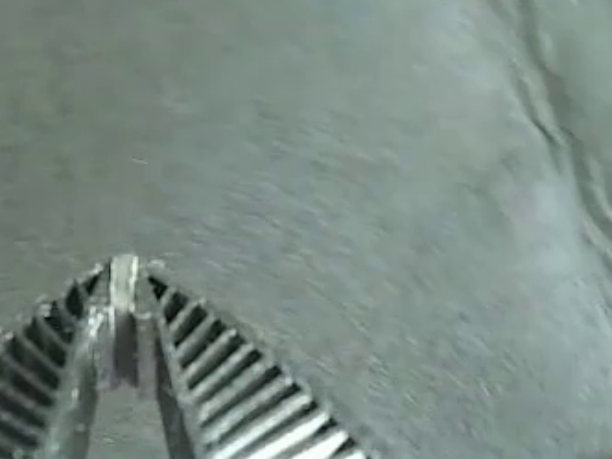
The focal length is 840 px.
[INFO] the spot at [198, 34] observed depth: 8.6 in
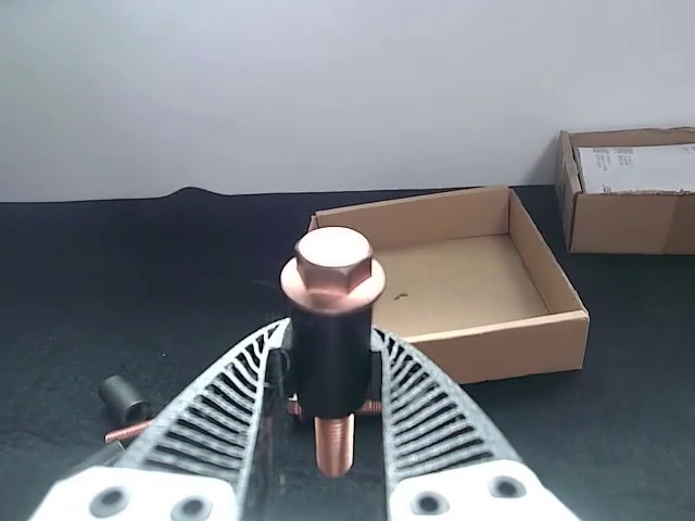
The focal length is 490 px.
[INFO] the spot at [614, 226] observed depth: 13.2 in
